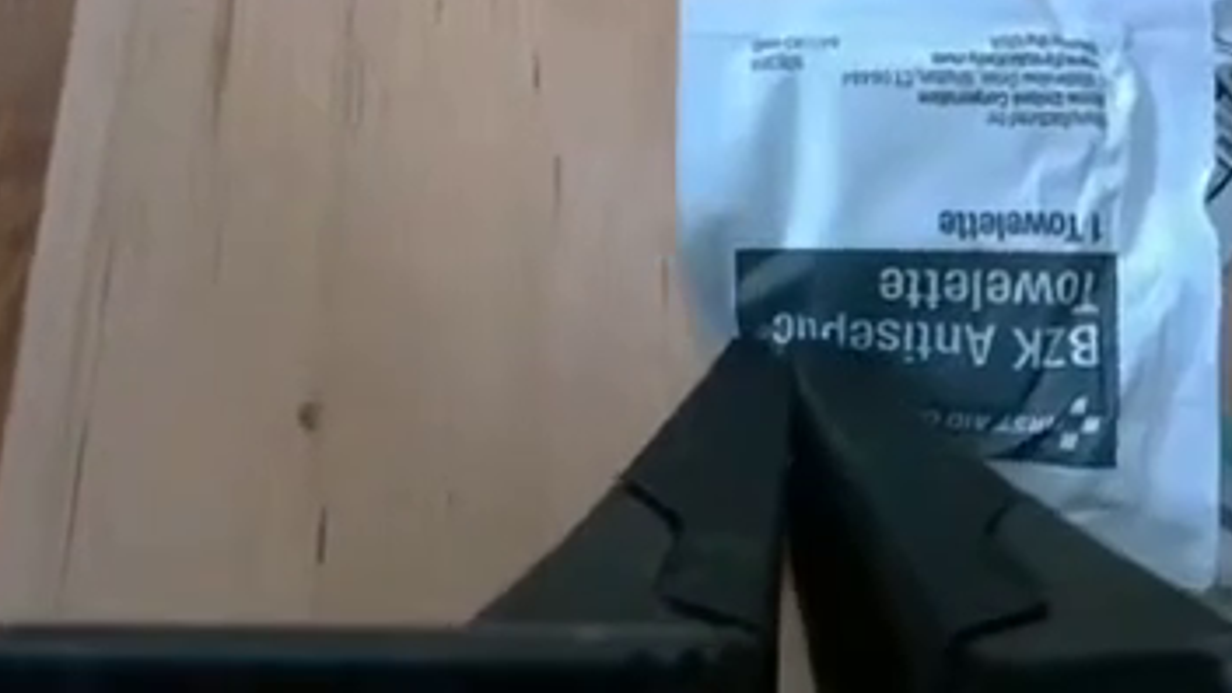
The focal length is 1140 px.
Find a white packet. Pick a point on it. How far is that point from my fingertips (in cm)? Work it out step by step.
Where the fingertips would meet: pixel (790, 422), depth ~ 11.0 cm
White packet: pixel (943, 127), depth ~ 10.5 cm
Forward = object depth - fingertip depth = 10.5 - 11.0 = -0.5 cm
Right of the fingertips ~ 1.4 cm
Down from the fingertips ~ -2.8 cm
Straight-line distance = sqrt(forward**2 + right**2 + down**2) = sqrt((-0.5)**2 + 1.4**2 + (-2.8)**2) = 3.2 cm
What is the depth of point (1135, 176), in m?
0.102
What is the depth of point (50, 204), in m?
0.129
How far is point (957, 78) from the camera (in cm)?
10.6
